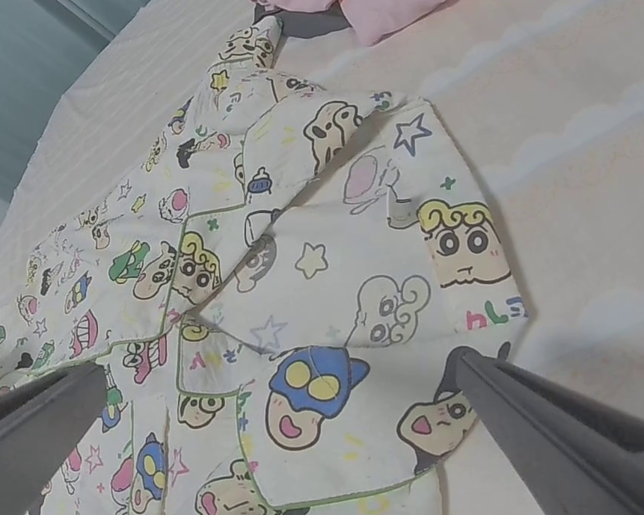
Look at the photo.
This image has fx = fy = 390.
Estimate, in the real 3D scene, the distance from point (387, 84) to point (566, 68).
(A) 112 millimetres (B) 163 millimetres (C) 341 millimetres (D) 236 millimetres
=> A
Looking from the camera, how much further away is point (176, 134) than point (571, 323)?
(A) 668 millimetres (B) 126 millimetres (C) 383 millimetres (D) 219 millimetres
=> D
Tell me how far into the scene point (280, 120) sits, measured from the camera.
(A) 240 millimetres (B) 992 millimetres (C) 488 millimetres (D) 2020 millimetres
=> A
